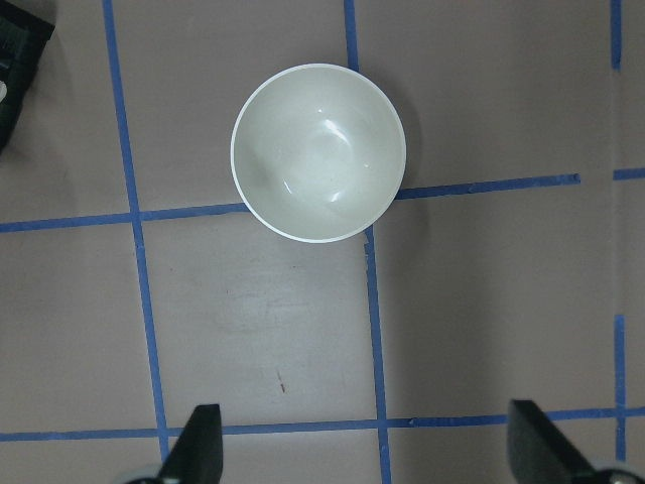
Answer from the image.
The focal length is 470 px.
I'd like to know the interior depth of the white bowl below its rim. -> approx. 6.7 cm
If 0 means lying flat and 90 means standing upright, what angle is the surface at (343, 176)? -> approx. 12°
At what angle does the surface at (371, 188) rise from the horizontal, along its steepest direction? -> approx. 65°
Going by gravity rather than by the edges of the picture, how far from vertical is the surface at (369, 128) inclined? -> approx. 30°
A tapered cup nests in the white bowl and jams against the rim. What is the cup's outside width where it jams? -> approx. 14.0 cm
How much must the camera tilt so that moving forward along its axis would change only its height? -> approx. 8°
